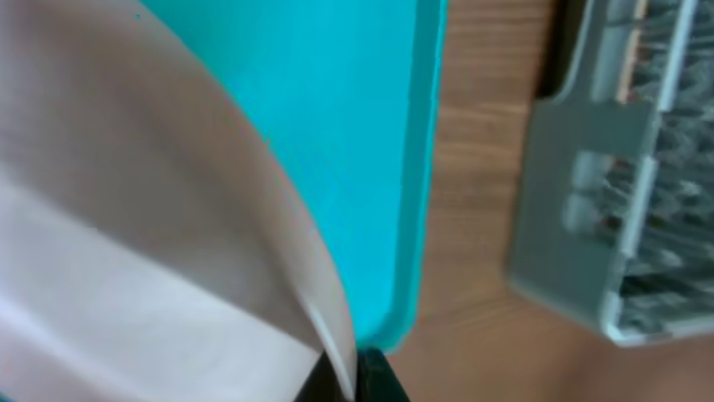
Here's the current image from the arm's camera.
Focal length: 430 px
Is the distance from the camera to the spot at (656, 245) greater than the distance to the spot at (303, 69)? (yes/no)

yes

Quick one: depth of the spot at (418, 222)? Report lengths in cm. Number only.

33.9

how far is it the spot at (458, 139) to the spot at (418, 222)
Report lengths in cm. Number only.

7.3

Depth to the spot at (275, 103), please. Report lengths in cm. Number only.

28.6

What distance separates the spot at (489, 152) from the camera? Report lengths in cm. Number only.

35.6

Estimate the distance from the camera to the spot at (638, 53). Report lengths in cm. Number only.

28.0

